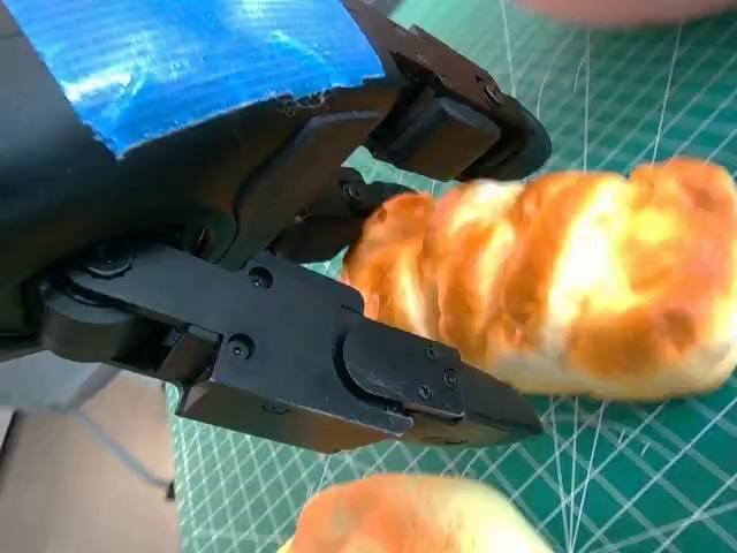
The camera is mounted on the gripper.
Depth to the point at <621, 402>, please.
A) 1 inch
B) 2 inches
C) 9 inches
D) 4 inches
D
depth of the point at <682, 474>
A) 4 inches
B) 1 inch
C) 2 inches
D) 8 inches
A
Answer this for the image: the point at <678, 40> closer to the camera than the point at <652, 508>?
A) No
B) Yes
A
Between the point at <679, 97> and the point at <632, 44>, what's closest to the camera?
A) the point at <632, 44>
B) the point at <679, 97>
B
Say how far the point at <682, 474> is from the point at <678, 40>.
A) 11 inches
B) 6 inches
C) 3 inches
B
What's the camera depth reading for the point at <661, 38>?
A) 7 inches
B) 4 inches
A
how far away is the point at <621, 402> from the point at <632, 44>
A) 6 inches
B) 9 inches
A
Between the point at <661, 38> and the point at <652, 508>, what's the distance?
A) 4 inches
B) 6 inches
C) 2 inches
B
